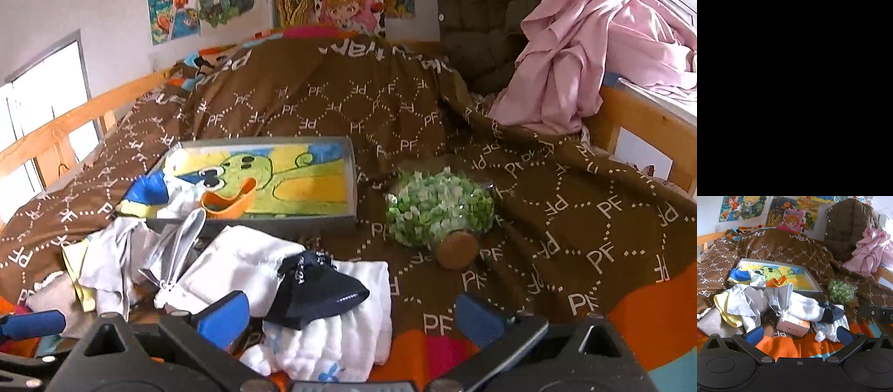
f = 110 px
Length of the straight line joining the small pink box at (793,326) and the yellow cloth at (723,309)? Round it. 7 inches
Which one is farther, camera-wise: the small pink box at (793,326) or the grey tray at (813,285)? the grey tray
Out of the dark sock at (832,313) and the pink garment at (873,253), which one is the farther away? the pink garment
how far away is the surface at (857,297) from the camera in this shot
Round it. 19 inches
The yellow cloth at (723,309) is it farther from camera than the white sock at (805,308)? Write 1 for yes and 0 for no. 0
